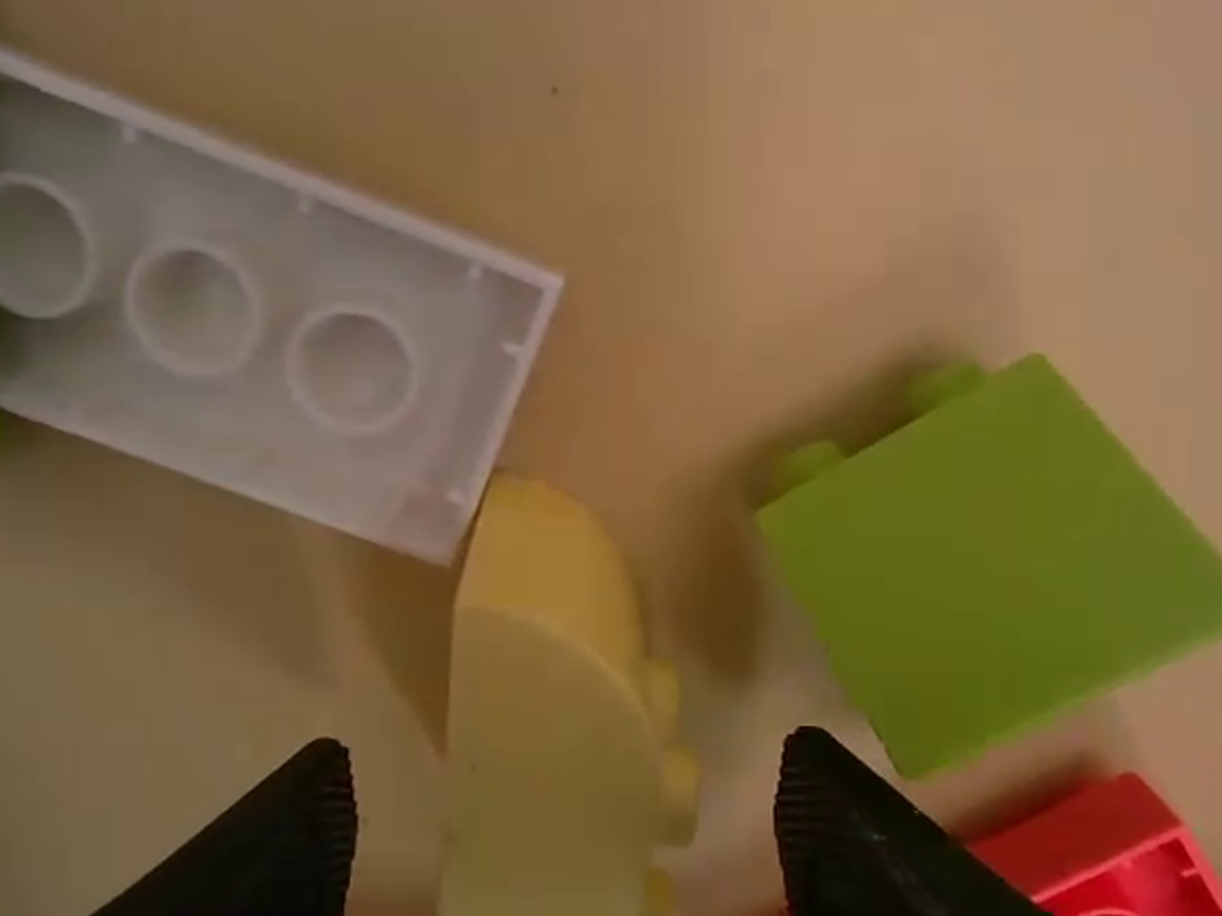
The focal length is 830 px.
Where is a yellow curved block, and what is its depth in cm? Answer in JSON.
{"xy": [549, 809], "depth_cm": 7.5}
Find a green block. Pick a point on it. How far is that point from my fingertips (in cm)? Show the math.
Where the fingertips would meet: at (569, 779), depth ≈ 9.5 cm
Green block: at (1012, 566), depth ≈ 7.7 cm
Ahead = object depth - fingertip depth = 7.7 - 9.5 = -1.8 cm
Right of the fingertips ≈ 4.1 cm
Down from the fingertips ≈ -2.6 cm
Total distance = √(ahead² + right² + down²) = √((-1.8)² + 4.1² + (-2.6)²) = 5.2 cm
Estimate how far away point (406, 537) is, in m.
0.087
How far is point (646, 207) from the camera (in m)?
0.087
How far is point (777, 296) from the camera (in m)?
0.090
